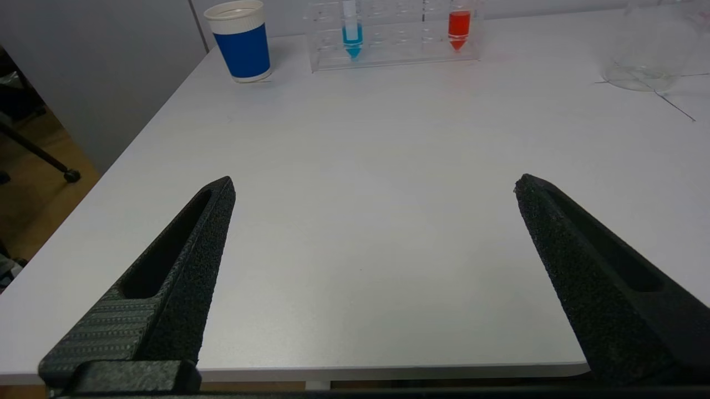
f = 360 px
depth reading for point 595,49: 484mm
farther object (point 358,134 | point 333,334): Point 358,134
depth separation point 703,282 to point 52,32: 506mm
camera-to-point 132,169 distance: 375mm
